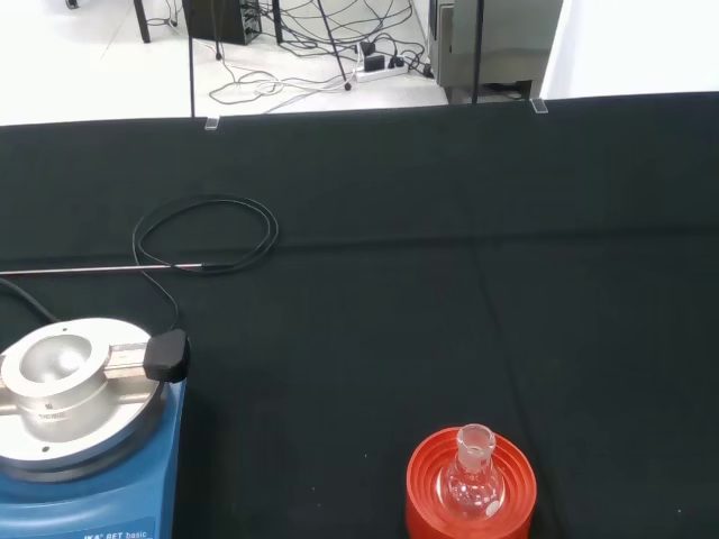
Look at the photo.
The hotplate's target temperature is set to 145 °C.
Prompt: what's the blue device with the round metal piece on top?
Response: It's an IKA RET basic hotplate stirrer with a metal heating block on it.

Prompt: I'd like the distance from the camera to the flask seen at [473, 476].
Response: 486 millimetres

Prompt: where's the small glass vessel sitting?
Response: in the red holder

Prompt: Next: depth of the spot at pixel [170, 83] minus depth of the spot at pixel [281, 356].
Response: 2013 millimetres

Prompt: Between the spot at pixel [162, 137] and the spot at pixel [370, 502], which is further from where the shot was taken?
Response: The spot at pixel [162, 137]

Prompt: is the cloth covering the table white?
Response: No, the cloth covering the table is black.

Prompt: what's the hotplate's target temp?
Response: The hotplate's target temperature is 145 °C.

